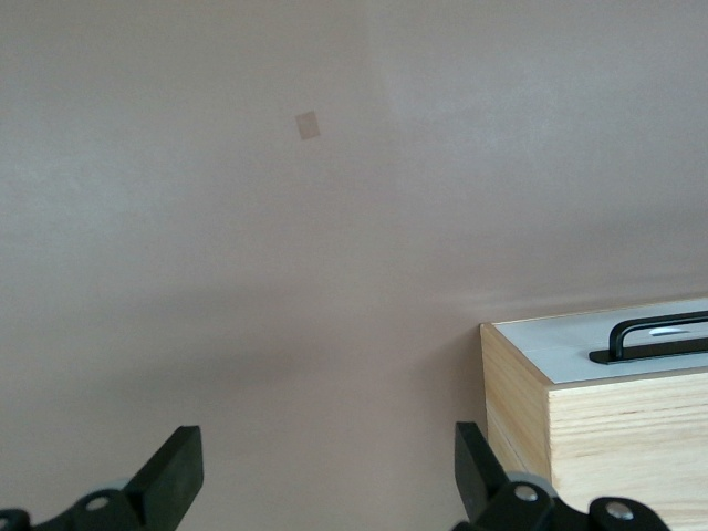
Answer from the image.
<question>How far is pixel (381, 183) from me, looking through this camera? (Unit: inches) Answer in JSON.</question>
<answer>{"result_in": 20.6}</answer>
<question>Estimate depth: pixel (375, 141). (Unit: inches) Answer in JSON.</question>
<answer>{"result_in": 20.2}</answer>
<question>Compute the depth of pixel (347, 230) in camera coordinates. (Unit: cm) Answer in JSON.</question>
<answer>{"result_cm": 53.2}</answer>
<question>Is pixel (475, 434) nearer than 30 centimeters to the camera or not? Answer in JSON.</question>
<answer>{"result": true}</answer>
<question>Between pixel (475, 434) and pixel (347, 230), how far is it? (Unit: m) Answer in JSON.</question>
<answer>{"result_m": 0.411}</answer>
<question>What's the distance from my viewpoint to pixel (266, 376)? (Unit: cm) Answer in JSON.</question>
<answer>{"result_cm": 56.3}</answer>
